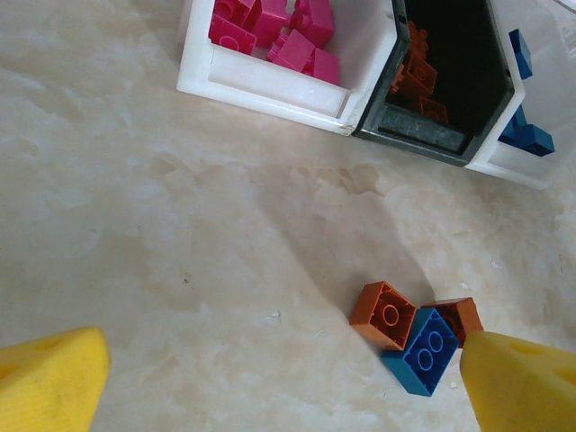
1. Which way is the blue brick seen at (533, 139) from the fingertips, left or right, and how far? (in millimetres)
right: 231 millimetres
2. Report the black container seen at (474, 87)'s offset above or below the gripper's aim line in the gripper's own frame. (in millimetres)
up: 42 millimetres
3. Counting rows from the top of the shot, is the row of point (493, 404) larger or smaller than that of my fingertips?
larger
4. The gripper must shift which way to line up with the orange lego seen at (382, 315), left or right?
right
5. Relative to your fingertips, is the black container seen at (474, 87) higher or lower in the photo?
higher
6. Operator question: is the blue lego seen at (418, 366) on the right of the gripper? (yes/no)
yes
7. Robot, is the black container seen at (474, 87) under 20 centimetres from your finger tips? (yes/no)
no
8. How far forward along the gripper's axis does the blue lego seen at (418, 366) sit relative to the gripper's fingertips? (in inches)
3.6 inches
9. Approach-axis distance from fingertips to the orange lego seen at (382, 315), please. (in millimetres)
104 millimetres
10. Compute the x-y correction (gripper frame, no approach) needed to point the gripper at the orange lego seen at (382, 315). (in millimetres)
right: 62 millimetres; down: 80 millimetres
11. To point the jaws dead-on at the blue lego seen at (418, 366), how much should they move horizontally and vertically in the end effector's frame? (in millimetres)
right: 86 millimetres; down: 111 millimetres
